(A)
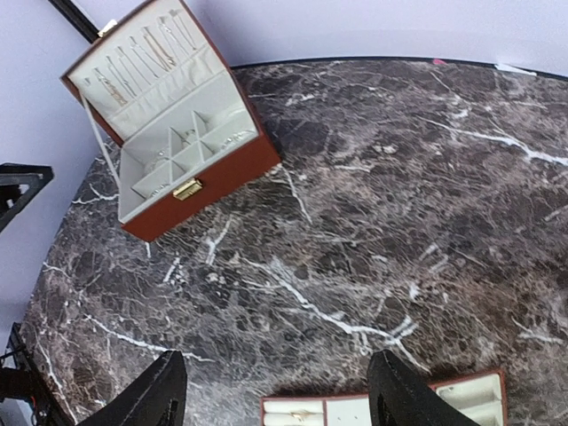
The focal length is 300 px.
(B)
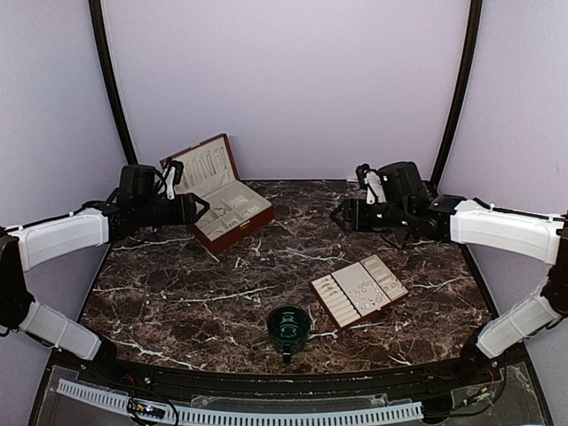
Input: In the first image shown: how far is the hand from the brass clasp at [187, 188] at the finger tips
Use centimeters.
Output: 30.2
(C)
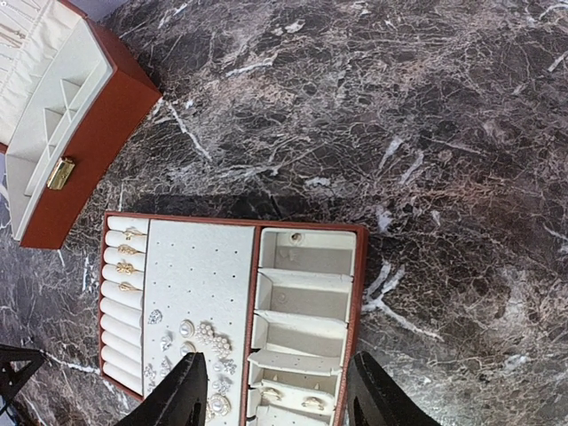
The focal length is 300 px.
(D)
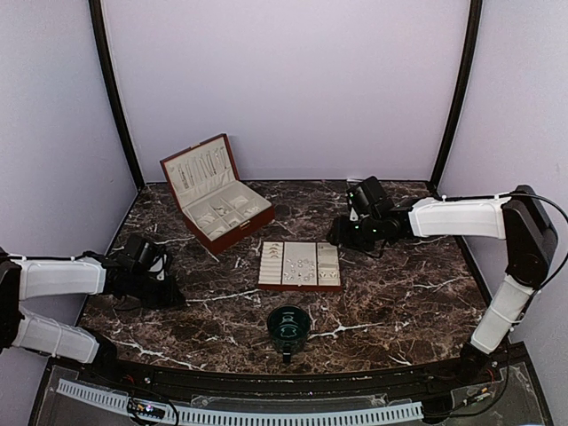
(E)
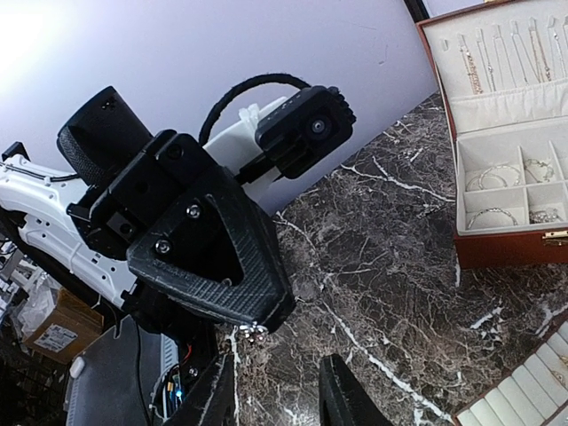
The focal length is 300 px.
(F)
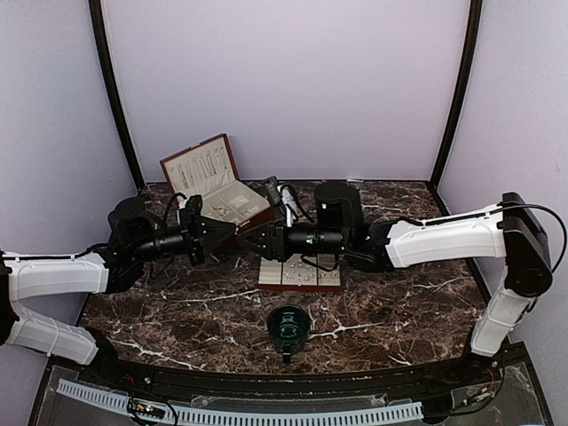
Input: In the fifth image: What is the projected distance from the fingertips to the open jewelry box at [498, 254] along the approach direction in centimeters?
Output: 15.6
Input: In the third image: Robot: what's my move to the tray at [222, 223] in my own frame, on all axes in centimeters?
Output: 3.4 to the left, then 0.1 up, then 10.2 forward
